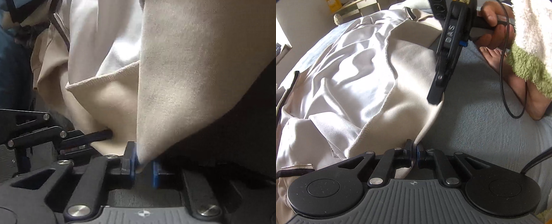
So is point column 239, row 91 further from the camera than 40 mm, would you say? (Y/N)
=> Y
So is point column 165, row 133 further from the camera than 70 mm, would you say? (Y/N)
=> Y
So is point column 18, row 68 further from the camera than 440 mm, would you say? (Y/N)
=> Y
So is the jacket at pixel column 220, row 9 further from the camera than 50 mm, would you say? (Y/N)
=> Y
So is point column 27, row 123 further from the camera than 300 mm, would you say? (Y/N)
=> N
